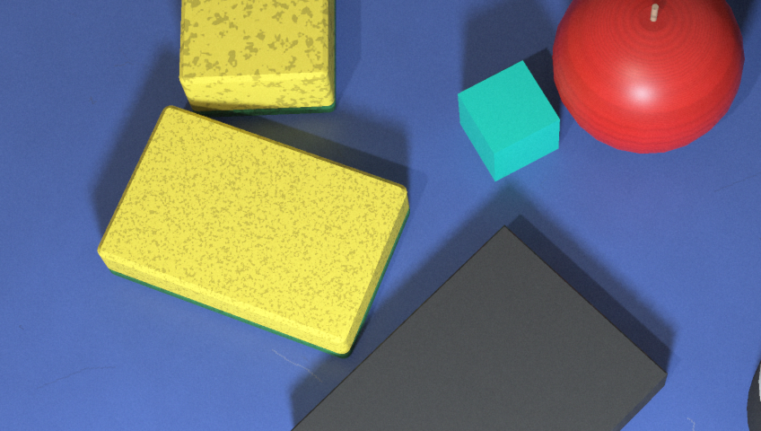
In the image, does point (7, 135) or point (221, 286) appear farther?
point (7, 135)

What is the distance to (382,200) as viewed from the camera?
72.3cm

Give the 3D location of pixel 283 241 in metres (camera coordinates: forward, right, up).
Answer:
(0.719, -0.039, -0.011)

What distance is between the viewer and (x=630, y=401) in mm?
691

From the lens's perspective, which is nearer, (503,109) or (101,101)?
(503,109)

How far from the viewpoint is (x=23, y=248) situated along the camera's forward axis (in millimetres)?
755

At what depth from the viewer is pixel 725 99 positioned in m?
0.71

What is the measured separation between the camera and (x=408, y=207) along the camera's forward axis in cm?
73.9

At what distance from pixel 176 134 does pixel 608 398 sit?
20.8cm

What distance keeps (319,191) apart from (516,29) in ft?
0.39

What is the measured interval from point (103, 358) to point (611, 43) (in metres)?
0.24

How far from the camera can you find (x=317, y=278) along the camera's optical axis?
0.71 m

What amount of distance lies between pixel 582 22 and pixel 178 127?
173 millimetres

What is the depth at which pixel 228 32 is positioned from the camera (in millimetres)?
741

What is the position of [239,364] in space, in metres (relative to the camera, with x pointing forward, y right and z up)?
(0.730, -0.058, -0.061)

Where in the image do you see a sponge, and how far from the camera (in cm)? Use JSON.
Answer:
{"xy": [256, 231], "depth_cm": 72.2}

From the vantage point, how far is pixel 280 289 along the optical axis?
0.71 m
